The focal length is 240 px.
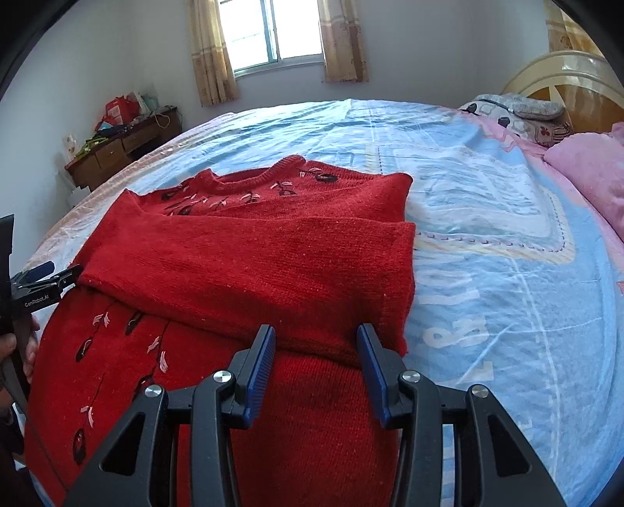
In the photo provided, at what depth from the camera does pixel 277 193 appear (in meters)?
0.245

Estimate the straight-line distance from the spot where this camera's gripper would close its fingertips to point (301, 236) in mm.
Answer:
61

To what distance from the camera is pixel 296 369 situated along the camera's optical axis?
104mm

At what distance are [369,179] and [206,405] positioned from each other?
0.801 ft

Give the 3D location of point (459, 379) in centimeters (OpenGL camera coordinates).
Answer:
(7.5, -5.7, -9.6)

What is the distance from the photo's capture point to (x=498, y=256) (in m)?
0.153

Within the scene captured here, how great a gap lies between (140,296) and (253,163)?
0.281 metres

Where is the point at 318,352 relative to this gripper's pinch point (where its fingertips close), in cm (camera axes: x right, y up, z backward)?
(0.1, -0.4, 2.1)

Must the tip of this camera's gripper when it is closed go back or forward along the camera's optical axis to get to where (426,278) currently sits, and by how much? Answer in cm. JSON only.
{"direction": "forward", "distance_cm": 2.1}

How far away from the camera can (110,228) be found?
8.77 inches

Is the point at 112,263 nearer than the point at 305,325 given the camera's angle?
No

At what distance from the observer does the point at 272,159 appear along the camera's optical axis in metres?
0.345

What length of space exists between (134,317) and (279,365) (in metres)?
0.122

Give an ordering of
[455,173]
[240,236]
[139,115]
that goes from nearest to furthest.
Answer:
[240,236]
[455,173]
[139,115]

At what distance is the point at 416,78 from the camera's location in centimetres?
129.6

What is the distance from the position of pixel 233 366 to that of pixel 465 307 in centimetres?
13.5

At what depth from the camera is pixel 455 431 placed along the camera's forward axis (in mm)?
58

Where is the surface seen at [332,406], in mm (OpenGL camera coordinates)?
(9, -61, -92)

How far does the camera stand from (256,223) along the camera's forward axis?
0.176m

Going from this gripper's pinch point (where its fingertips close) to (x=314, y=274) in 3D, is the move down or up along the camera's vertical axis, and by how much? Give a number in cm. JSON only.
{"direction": "up", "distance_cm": 3.3}

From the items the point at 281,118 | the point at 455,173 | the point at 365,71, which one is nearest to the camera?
the point at 455,173

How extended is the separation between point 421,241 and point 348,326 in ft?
0.358

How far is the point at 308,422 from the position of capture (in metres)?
0.088

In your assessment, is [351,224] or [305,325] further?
[351,224]

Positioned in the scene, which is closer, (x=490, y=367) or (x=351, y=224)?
(x=490, y=367)

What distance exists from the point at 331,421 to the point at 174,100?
273.3cm

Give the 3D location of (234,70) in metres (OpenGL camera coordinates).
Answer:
(-0.692, 1.751, -1.489)
